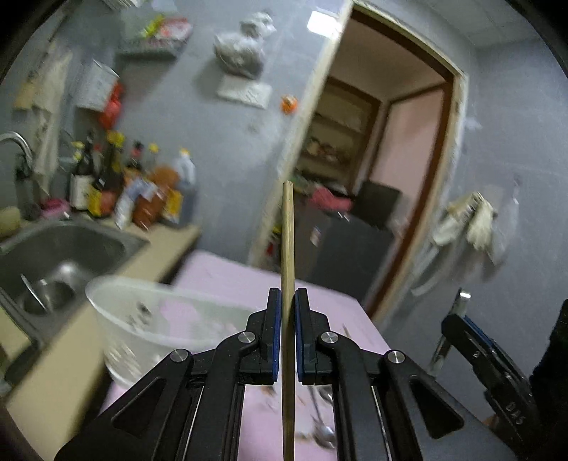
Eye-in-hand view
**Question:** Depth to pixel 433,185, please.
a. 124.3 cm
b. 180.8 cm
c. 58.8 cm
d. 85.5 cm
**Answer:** d

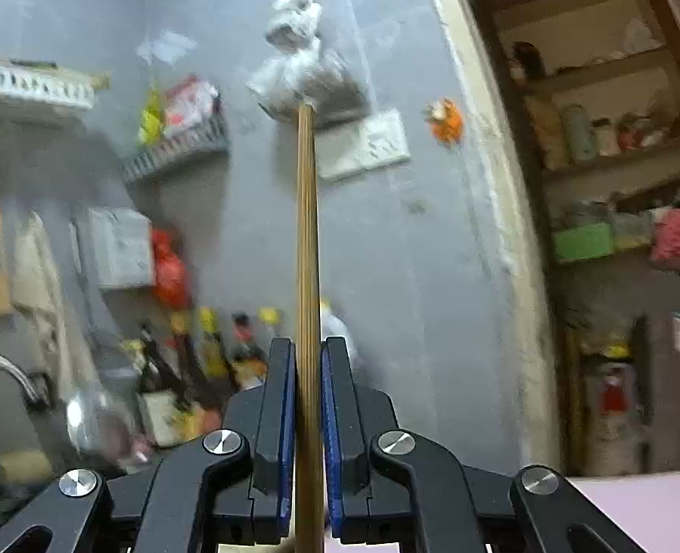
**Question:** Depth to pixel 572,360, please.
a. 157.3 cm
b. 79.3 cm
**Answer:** a

